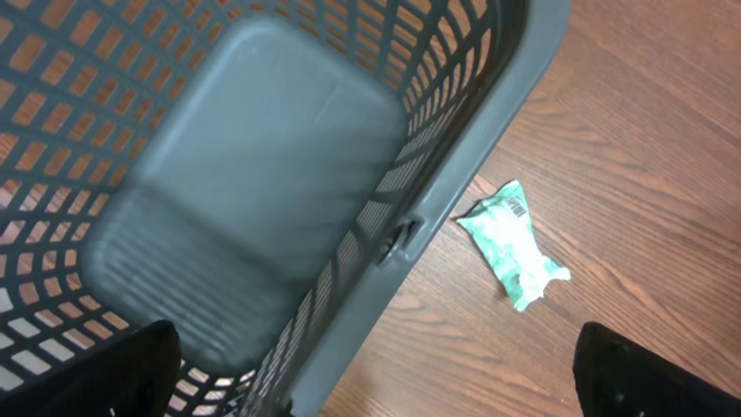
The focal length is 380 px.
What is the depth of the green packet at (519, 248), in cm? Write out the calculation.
True size ≈ 12.3 cm
Edge pixels: (485, 199), (545, 286)
Size in pixels = √((545 − 485)² + (286 − 199)²) = 106 px
Distance = focal length × true size / size in pixels = 380 × 12.3 / 106 = 44.1 cm
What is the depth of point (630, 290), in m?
0.438
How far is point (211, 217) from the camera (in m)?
0.417
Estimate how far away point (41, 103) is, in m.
0.298
